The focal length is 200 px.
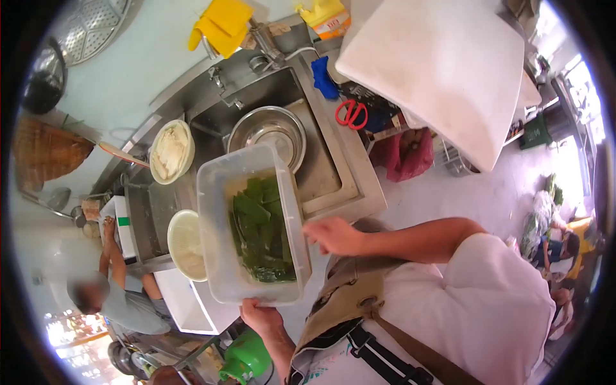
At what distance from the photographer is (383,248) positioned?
0.327 meters

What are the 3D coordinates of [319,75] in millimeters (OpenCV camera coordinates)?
(34, -360, 563)

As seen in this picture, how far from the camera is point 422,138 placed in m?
1.019

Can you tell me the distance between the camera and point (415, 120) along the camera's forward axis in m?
0.331

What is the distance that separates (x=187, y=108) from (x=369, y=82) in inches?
29.38

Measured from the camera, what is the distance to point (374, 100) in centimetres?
55.3

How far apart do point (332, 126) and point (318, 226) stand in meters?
0.337

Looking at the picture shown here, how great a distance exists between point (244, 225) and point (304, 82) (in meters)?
0.518

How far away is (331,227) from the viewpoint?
36.4cm

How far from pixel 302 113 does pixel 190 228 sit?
696mm

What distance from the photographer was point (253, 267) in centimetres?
52.9

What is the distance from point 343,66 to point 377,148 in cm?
93.3

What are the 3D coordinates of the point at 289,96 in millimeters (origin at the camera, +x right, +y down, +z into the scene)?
(-103, -485, 971)

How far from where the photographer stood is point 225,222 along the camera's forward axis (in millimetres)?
541

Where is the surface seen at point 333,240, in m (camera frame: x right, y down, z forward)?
(0.046, 0.099, 0.359)

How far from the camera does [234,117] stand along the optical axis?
2.830 feet

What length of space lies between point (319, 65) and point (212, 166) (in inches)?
17.72

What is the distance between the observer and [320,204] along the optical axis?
0.598 meters
